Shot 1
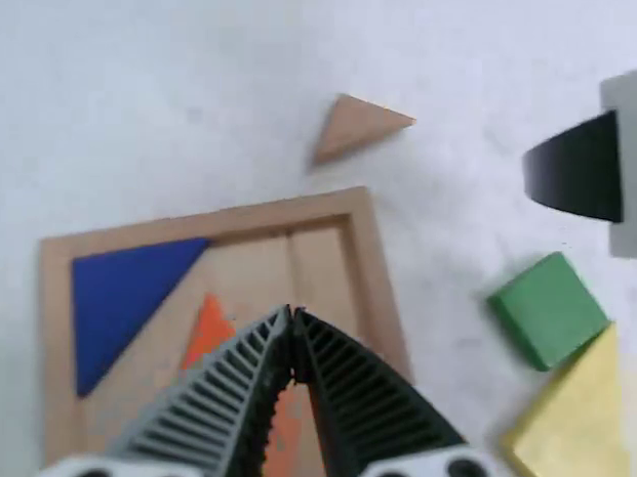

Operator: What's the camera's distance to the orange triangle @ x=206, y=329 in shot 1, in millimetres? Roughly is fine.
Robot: Approx. 176 mm.
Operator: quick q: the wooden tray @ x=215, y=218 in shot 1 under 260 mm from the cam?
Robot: Yes.
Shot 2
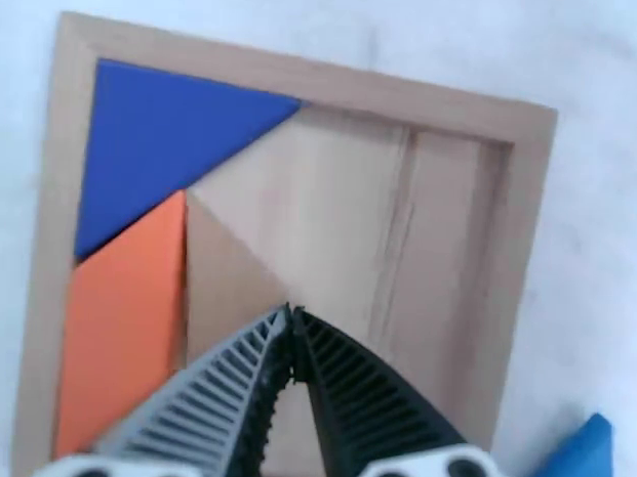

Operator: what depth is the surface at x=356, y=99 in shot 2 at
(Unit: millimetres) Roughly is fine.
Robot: Approx. 134 mm.
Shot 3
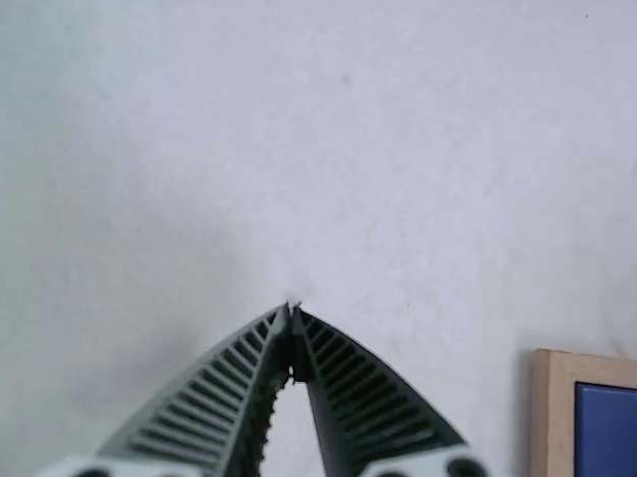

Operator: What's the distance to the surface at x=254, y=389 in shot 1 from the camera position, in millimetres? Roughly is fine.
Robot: Approx. 96 mm.
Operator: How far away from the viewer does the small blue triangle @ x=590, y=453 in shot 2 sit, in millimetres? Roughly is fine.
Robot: Approx. 136 mm.
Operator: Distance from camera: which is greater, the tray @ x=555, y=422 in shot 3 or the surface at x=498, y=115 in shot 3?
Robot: The surface at x=498, y=115 in shot 3.
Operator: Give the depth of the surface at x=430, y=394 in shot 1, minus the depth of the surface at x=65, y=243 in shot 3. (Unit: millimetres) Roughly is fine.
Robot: 27 mm.
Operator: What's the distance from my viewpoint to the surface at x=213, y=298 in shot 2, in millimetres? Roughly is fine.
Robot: Approx. 140 mm.
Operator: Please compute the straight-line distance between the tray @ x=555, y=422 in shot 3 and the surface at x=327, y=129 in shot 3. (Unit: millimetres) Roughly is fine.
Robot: Approx. 126 mm.
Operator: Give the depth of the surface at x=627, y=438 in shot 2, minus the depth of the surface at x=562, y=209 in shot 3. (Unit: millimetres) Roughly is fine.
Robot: -36 mm.
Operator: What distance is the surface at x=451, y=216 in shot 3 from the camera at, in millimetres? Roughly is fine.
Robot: Approx. 168 mm.
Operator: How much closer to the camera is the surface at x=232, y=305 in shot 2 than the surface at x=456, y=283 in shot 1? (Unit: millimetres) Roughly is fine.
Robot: 51 mm.
